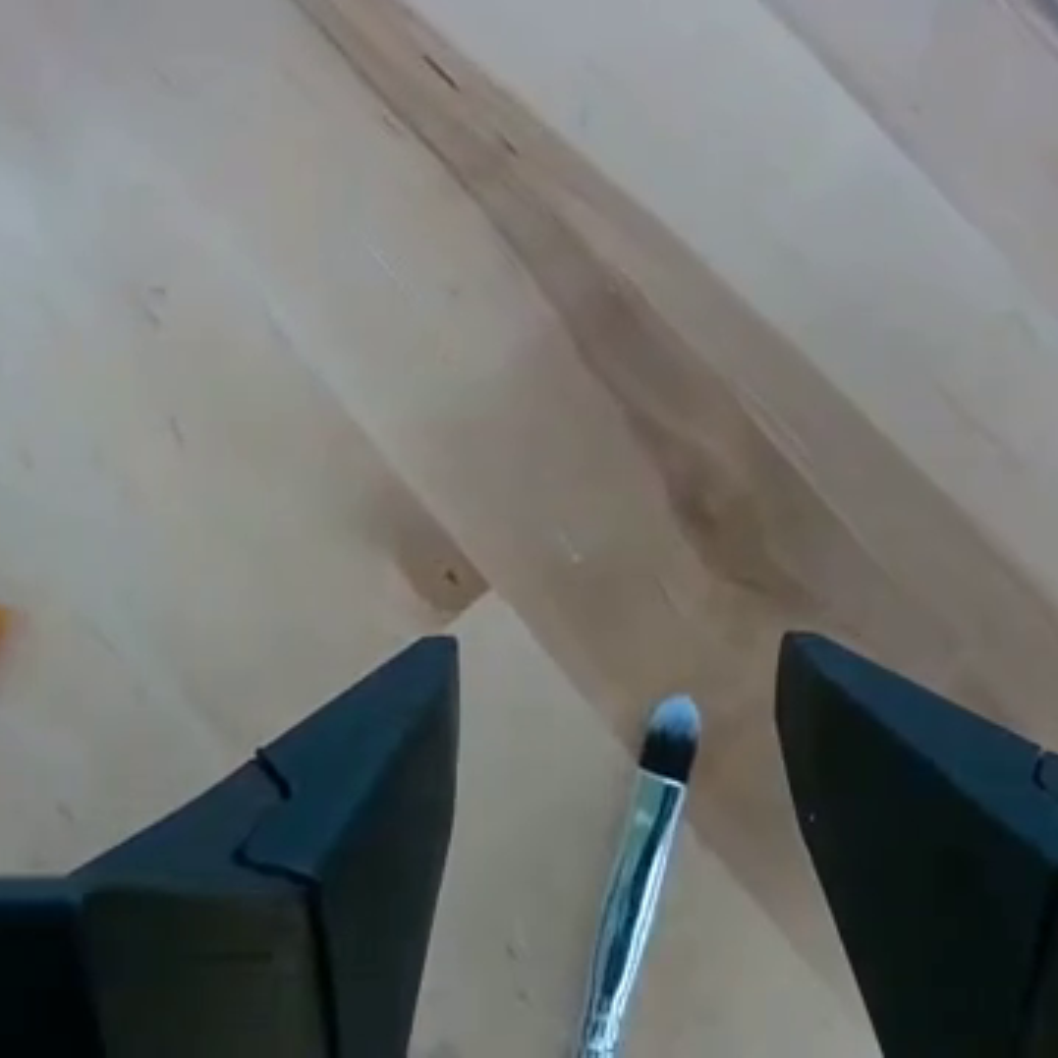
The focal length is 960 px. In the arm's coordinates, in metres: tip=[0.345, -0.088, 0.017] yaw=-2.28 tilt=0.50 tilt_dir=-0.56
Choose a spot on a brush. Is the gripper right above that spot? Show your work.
Brush: pixel (667, 750)
Going straight down, the gripper lands at: (640, 674)
Offset right in the picture ≈ 0.003 m
Offset up in the picture ≈ -0.010 m
Picture right, in the arm's axes = (cos(yaw), sin(yaw)) = (cos(-2.28), sin(-2.28)) = (-0.651, -0.759)
Picture up, in the arm's axes = (-sin(yaw), cos(yaw)) = (0.759, -0.651)
Move = offset right * picture right + offset up * picture up = 0.003 * (-0.651, -0.759) + (-0.010) * (0.759, -0.651) = (-0.010, 0.004) m
New position = tip + move = (0.345, -0.088) + (-0.010, 0.004) = (0.335, -0.084) m
Distance to move = sqrt((-0.010)^2 + 0.004^2) = 0.011 m
Lined up (within 0.02 m)? 0.011 < 0.02, so yes
